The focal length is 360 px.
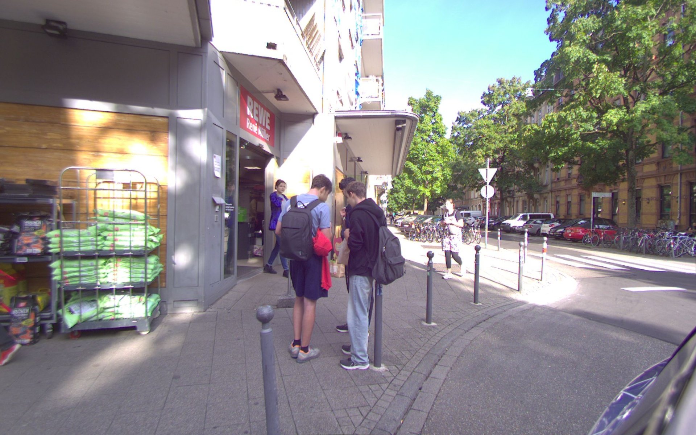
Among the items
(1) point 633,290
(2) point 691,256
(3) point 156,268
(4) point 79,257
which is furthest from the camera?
(2) point 691,256

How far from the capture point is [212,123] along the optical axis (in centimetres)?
488

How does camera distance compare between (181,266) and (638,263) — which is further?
(638,263)

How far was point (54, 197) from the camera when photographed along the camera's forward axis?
400 centimetres

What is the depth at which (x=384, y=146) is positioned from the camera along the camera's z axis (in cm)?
1235

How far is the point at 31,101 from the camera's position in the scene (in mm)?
4195

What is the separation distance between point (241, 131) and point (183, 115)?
1.27 meters

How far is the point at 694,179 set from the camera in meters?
22.3

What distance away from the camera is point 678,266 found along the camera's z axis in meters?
11.4

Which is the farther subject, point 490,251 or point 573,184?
point 573,184

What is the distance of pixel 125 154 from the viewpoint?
451cm

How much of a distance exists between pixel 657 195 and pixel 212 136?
1230 inches

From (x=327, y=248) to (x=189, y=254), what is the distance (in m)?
2.34

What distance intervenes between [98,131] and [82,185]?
681 mm

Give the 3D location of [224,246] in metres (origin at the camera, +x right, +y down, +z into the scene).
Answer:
(-1.75, 0.47, 5.28)

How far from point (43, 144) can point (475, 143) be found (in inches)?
1829

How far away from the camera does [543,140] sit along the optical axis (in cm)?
2265

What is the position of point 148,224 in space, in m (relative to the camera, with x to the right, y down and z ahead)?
(-2.28, 0.12, 4.20)

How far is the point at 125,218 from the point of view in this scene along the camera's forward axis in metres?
3.88

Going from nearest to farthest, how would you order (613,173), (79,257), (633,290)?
(79,257)
(633,290)
(613,173)

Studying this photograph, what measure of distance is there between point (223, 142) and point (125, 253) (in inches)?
80.2

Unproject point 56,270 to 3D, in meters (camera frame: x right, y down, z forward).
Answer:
(-2.89, 0.56, 3.62)

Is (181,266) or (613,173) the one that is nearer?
(181,266)
